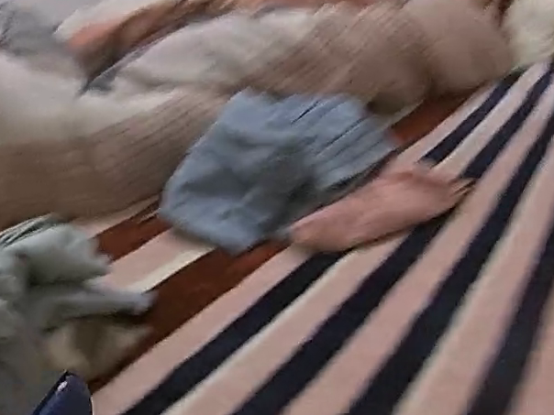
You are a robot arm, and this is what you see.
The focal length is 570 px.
### If a hook dragged the pink garment at pixel (404, 198) horizontally until it lined up with the picture's centre, would it move left or right?
Left

### Suppose the planner flips the frame vertically. Which side, left or right, holds the pink garment at pixel (404, 198)?
Right

